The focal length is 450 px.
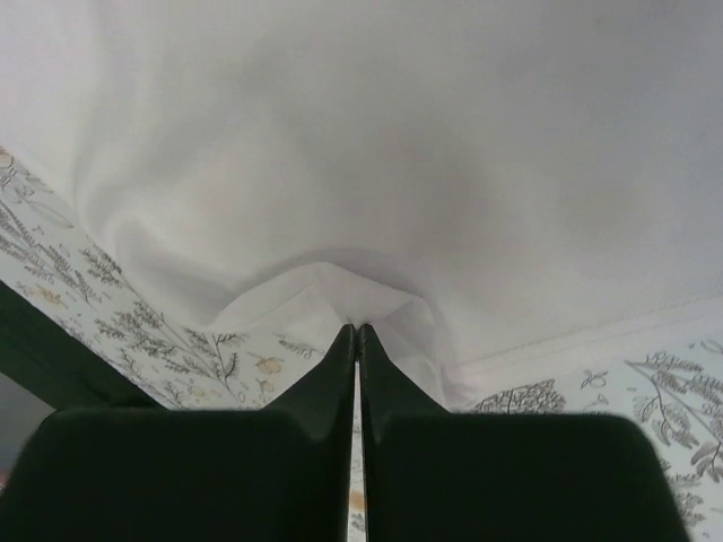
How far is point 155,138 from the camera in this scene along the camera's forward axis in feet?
0.500

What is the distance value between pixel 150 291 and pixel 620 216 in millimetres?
180

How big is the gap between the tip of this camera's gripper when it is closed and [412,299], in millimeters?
28

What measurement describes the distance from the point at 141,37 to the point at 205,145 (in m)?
0.035

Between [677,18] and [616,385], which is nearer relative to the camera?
[677,18]

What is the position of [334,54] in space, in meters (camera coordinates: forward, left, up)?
(0.121, 0.007, 0.061)

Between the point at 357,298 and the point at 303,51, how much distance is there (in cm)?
8.8

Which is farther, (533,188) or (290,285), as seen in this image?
(290,285)

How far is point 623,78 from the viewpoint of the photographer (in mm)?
106

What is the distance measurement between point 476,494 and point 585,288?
135 millimetres

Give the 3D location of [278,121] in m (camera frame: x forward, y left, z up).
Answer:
(0.139, 0.026, 0.049)

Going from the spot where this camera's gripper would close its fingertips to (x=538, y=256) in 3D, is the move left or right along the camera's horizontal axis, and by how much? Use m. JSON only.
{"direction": "right", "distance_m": 0.059}

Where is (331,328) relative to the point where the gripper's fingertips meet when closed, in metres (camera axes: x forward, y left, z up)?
(0.036, 0.011, -0.003)

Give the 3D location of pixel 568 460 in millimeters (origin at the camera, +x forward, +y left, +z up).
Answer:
(31, -15, -13)

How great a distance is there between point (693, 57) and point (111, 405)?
0.362 m

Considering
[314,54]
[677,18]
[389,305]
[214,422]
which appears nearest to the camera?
[214,422]

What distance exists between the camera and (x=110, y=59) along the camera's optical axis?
0.462 feet

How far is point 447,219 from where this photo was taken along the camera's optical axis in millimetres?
144

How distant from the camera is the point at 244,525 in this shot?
0.103ft

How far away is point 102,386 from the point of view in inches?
11.73

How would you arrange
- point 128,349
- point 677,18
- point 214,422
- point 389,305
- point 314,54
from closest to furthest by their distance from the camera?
point 214,422, point 677,18, point 314,54, point 389,305, point 128,349

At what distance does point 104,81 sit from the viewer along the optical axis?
0.479 ft

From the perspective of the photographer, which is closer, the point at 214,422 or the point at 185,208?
the point at 214,422

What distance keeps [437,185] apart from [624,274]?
6.6cm

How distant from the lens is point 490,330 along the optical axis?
17.1cm

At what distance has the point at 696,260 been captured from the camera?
0.130 m

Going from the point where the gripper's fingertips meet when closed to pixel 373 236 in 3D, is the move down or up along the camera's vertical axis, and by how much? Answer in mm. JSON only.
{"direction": "up", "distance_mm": 33}
